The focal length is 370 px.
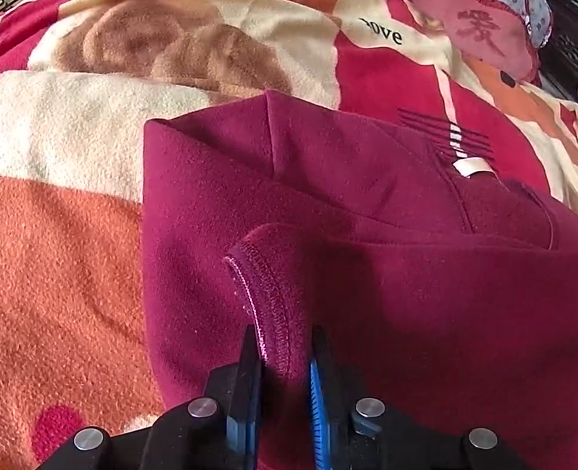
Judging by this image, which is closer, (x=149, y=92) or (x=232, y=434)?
(x=232, y=434)

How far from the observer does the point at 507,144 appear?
35.2 centimetres

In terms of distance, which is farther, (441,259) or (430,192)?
(430,192)

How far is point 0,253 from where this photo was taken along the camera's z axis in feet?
0.445

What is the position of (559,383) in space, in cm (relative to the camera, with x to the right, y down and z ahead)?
(16.1, 8.5, 16.1)

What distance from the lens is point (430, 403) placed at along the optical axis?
0.136m

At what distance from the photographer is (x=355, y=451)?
0.067 m

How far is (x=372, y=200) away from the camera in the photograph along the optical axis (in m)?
0.177

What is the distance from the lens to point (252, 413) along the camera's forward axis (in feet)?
0.254

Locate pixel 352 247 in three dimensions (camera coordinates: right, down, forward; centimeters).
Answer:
(2.5, 0.5, 14.6)

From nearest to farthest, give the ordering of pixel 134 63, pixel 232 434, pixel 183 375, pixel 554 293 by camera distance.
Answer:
pixel 232 434 → pixel 183 375 → pixel 554 293 → pixel 134 63

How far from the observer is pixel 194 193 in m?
0.134

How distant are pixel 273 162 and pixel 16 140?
5.16 inches

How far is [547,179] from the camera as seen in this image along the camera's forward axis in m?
0.346

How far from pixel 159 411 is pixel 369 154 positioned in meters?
0.157

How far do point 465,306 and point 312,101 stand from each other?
203 millimetres

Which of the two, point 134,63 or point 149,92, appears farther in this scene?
point 134,63

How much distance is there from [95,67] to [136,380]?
20.0 cm

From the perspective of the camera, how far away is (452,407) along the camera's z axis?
14.0 cm

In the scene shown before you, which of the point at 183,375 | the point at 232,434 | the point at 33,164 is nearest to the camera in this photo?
the point at 232,434

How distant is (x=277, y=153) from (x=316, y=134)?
2.5 cm

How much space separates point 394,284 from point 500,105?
0.415 m

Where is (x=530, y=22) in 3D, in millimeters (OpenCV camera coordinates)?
(681, -606, 748)
